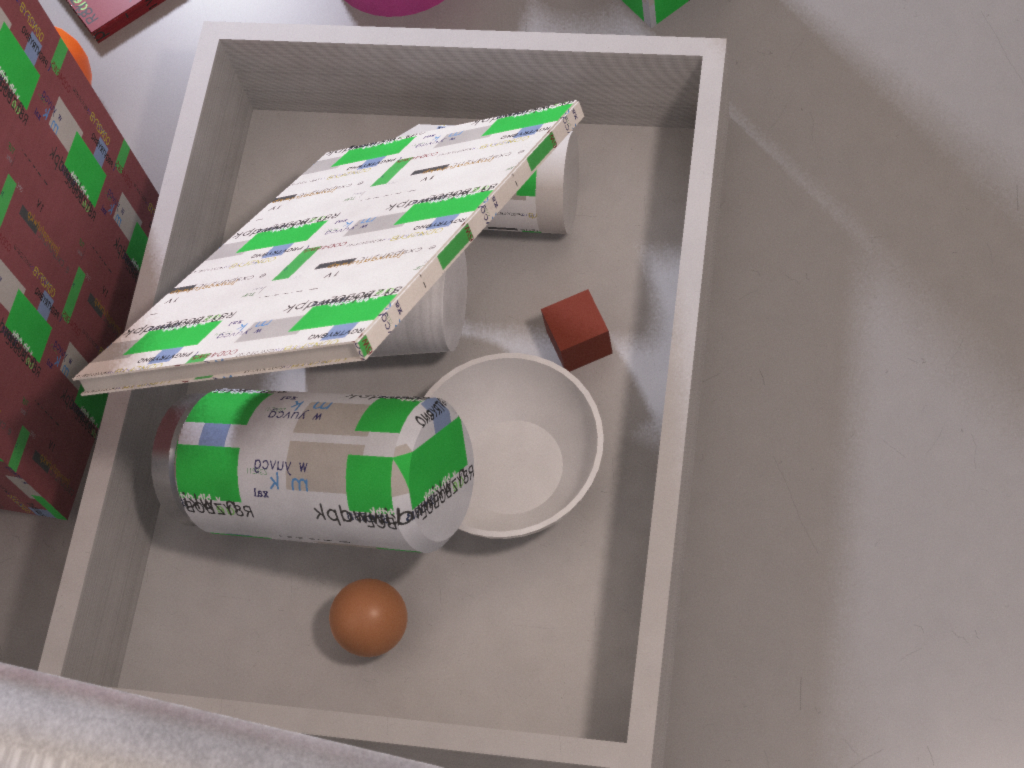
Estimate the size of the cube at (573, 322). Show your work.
True size: about 3.8 cm
Endpoints: (563, 299), (591, 362)
Size in pixels = sqrt((591 - 563)^2 + (362 - 299)^2) = 69 px
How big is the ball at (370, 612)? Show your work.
True size: about 3.8 cm
Endpoints: (355, 653), (382, 581)
Size in pixels = sqrt((382 - 355)^2 + (653 - 581)^2) = 77 px
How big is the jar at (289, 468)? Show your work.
True size: about 16.5 cm
Endpoints: (151, 462), (473, 477)
Size in pixels = sqrt((473 - 151)^2 + (477 - 462)^2) = 322 px
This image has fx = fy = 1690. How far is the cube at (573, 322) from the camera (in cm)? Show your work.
Distance from the camera = focal length * true size / size in pixels = 1690 * 3.8 / 69 = 93.1 cm
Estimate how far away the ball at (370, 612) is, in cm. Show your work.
Distance from the camera = focal length * true size / size in pixels = 1690 * 3.8 / 77 = 83.4 cm
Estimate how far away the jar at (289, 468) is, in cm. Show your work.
Distance from the camera = focal length * true size / size in pixels = 1690 * 16.5 / 322 = 86.6 cm
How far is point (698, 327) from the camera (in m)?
0.860
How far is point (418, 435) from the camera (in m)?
0.798
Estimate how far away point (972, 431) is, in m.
0.884
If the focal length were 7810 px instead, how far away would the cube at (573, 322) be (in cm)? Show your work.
Distance from the camera = focal length * true size / size in pixels = 7810 * 3.8 / 69 = 430.1 cm
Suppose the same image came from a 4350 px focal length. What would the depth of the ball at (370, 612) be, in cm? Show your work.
Distance from the camera = focal length * true size / size in pixels = 4350 * 3.8 / 77 = 214.7 cm
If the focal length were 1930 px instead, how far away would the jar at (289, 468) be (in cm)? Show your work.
Distance from the camera = focal length * true size / size in pixels = 1930 * 16.5 / 322 = 98.9 cm
